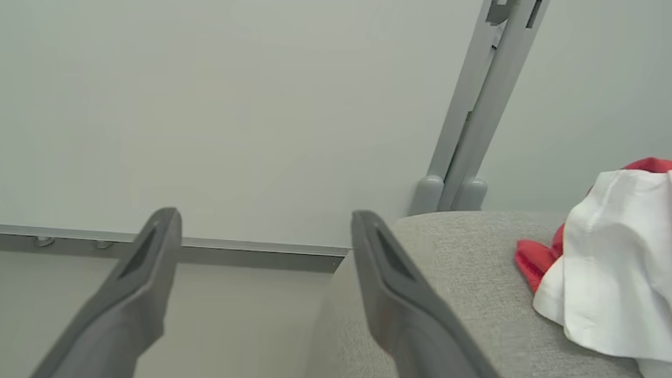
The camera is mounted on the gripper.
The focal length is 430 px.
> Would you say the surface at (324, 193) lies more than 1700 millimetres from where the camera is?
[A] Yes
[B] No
[B] No
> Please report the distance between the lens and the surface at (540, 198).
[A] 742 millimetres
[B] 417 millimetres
[A] 742 millimetres
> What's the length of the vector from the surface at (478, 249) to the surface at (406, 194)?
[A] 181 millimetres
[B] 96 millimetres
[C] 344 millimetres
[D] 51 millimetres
[C] 344 millimetres
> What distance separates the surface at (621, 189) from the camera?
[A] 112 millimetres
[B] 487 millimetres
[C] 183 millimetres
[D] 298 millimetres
[D] 298 millimetres
